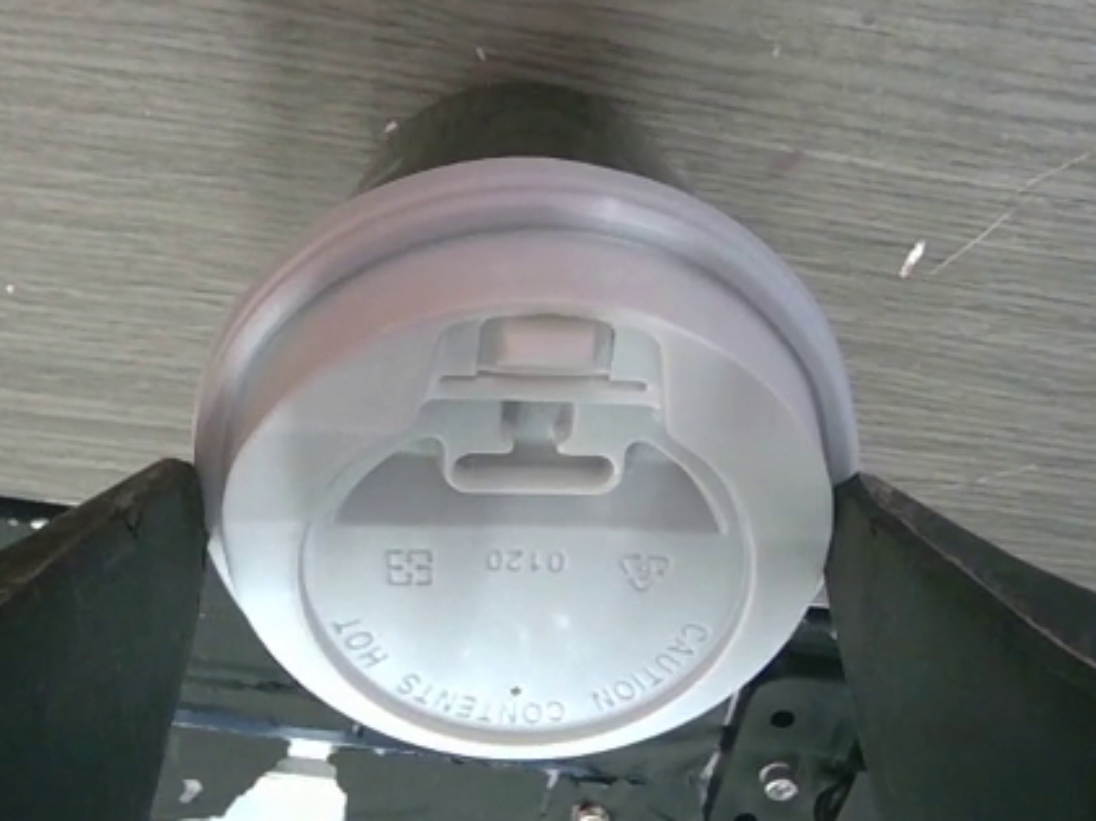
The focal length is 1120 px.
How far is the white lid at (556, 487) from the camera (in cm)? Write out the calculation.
Actual span ≈ 7.5 cm
Endpoints: (213, 527), (825, 457)
Span in pixels = √((825 − 213)² + (527 − 457)²) = 616 px
Distance = focal length × actual span / span in pixels = 1120 × 7.5 / 616 = 13.6 cm
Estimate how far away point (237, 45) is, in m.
0.217
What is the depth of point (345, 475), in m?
0.134
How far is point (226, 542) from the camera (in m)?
0.140
